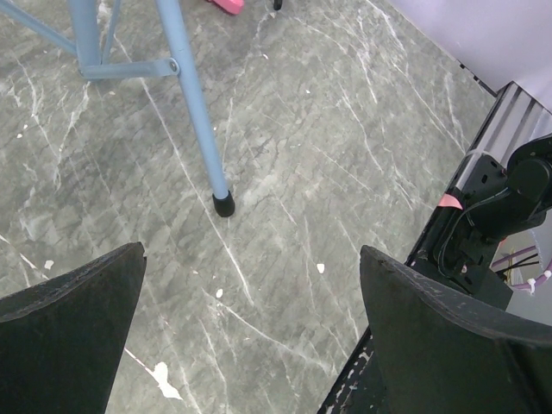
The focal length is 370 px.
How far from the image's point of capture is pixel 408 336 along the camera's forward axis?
98 mm

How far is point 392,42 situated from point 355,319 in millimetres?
407

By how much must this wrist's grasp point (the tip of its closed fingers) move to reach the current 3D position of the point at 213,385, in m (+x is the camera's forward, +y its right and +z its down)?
(0.157, -0.042, 0.129)

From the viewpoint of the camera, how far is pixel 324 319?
35.9cm

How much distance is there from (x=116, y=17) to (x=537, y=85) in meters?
0.627

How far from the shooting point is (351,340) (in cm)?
36.1

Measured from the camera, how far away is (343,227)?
0.405 m

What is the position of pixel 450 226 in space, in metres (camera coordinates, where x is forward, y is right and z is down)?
(0.444, 0.206, 0.023)

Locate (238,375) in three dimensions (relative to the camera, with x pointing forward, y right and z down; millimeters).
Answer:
(315, -32, 144)

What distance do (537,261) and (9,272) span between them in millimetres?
580

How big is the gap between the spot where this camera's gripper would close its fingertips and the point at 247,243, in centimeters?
21.3

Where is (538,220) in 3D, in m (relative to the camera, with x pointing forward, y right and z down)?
(0.409, 0.285, 0.015)

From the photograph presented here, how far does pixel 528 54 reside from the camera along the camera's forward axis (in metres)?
0.581

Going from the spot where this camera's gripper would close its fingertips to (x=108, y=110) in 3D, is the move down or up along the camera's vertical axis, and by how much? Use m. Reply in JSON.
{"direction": "up", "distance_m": 0.113}

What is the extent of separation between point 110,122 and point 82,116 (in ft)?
0.085

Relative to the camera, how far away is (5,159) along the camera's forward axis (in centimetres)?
31.3

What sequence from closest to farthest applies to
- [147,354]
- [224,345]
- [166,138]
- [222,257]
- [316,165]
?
[147,354]
[224,345]
[222,257]
[166,138]
[316,165]

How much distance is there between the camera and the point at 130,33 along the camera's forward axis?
0.403 m

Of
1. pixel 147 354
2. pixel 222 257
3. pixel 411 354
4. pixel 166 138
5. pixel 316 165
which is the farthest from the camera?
pixel 316 165

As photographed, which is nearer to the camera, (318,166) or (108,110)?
(108,110)

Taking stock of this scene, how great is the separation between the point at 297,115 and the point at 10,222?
1.004 ft

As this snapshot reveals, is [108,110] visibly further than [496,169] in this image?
No

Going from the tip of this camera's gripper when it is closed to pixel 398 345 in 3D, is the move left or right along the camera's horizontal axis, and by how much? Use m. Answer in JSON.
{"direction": "right", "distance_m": 0.045}

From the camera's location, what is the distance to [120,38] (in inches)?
15.63

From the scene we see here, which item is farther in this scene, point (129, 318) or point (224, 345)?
point (224, 345)

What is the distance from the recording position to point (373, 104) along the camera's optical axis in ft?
1.606

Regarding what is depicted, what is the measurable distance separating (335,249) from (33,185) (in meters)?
0.289
